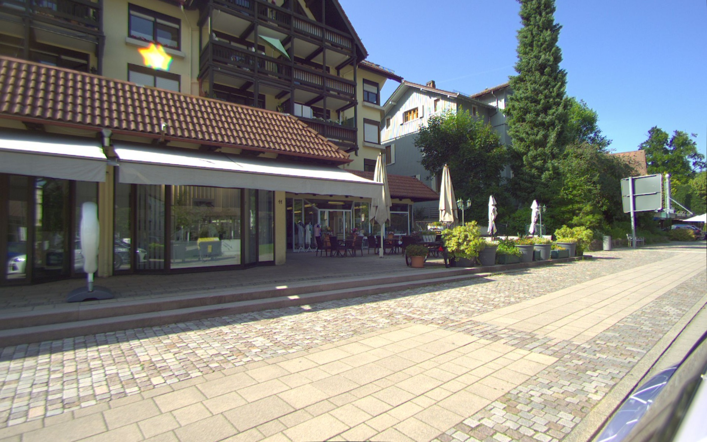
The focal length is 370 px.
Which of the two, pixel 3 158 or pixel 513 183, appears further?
pixel 513 183

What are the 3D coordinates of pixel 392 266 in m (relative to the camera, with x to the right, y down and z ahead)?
(1.39, 1.49, 11.48)

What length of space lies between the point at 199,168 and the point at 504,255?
974 cm

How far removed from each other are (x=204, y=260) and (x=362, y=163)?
16695 millimetres

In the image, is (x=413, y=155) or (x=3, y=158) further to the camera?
(x=413, y=155)

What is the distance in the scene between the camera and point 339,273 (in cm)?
931

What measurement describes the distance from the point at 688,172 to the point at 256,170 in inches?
3985

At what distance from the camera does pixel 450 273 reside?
33.2 feet

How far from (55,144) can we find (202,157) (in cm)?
254

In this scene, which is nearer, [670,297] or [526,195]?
[670,297]

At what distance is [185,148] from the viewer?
28.5 feet

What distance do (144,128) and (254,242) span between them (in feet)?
13.9

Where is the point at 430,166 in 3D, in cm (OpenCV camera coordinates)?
(587, -348, 2623)

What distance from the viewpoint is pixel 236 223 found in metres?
10.5

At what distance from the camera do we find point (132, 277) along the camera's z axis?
8.30 m

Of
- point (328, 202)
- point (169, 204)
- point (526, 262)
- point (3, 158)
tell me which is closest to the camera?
point (3, 158)

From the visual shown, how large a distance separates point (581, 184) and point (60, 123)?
2325cm

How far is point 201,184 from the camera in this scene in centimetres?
676

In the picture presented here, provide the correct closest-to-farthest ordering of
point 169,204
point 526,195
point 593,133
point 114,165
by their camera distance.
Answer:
point 114,165, point 169,204, point 526,195, point 593,133

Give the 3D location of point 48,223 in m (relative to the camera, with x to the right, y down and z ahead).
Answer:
(-6.90, 0.15, 8.39)

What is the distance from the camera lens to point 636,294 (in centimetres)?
763

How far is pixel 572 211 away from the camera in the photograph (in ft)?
68.3

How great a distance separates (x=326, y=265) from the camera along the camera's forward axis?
1153 centimetres
